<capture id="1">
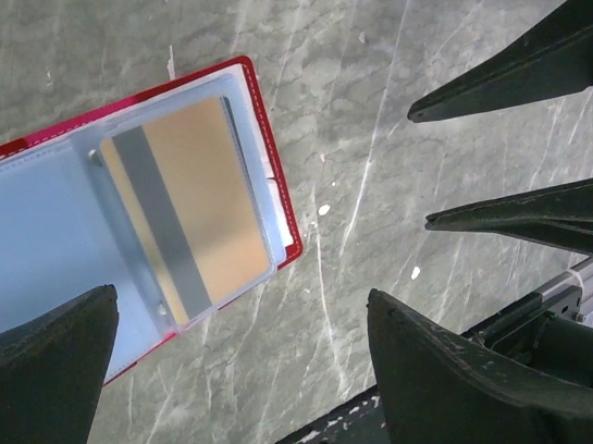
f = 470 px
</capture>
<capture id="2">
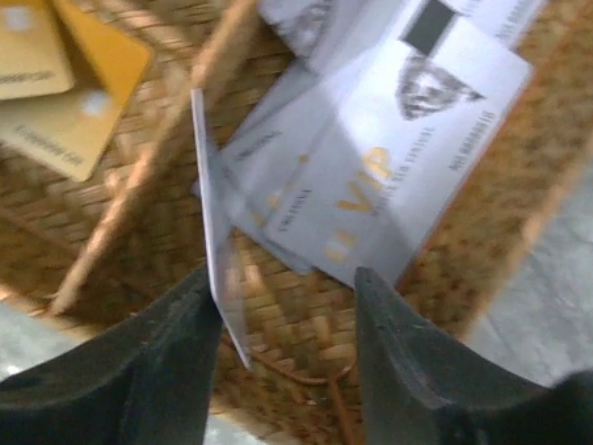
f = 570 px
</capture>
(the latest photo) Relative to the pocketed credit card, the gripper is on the left.
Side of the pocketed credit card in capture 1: left.
